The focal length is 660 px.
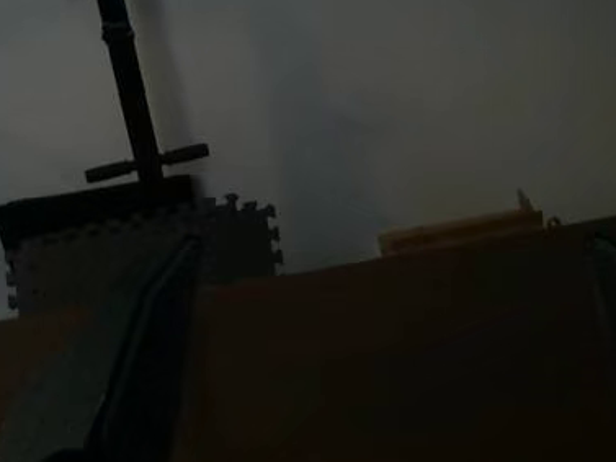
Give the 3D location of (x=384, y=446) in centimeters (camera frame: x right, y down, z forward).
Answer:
(4.9, 13.5, 43.8)

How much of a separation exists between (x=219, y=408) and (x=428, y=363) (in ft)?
0.510

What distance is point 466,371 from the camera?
49.4 centimetres

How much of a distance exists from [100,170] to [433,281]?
33.54 inches

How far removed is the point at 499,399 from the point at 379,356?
9.7 cm

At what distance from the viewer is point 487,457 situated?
1.368 feet

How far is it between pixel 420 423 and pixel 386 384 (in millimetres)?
47

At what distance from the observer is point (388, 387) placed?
0.488 m

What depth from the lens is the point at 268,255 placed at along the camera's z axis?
4.294 ft

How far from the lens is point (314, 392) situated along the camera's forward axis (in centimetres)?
49.4

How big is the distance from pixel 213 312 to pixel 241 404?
0.128m

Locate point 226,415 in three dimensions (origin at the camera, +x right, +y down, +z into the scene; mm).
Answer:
(-56, 128, 484)

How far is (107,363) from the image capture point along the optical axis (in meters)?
0.080

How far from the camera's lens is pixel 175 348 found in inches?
3.87

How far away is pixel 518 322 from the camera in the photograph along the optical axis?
21.19 inches

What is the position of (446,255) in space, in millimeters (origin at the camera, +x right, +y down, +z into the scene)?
(134, 23, 645)

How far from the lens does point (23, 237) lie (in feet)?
4.903
